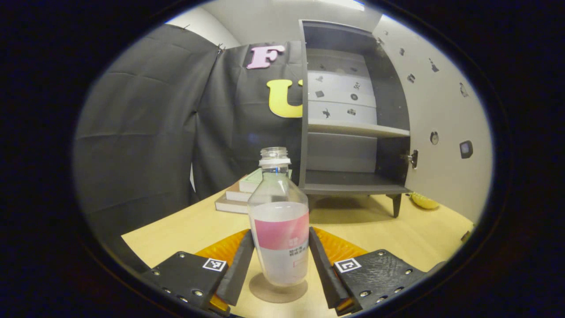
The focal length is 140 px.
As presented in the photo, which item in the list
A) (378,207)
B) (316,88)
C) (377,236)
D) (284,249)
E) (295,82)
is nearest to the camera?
(284,249)

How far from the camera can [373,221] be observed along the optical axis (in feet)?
1.206

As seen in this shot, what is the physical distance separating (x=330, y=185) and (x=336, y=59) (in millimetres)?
798

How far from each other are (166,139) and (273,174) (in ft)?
2.933

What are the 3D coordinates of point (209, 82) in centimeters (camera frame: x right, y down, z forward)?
(-59.1, -72.8, 87.7)

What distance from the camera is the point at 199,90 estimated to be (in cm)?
85.3

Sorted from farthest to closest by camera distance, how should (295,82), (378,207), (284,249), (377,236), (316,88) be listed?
(295,82)
(316,88)
(378,207)
(377,236)
(284,249)

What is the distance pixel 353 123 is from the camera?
346 mm

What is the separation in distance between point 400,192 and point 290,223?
0.437 m

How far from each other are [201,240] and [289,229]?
33.2 centimetres

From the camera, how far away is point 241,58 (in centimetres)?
85.3

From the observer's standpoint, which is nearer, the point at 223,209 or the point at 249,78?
the point at 223,209

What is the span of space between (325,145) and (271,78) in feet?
2.212

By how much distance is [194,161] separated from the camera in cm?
92.0

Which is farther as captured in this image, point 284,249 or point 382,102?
point 382,102

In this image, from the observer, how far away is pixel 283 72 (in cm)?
82.9

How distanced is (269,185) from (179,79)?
110.1 cm

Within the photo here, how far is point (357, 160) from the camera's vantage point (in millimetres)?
609

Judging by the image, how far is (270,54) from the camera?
0.839 metres

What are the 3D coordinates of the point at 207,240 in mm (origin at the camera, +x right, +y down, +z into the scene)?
(-201, 243, 282)

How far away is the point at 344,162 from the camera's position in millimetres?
620

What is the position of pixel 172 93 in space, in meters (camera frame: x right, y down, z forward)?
(-0.723, -0.501, 0.619)

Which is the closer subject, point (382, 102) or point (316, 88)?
point (382, 102)
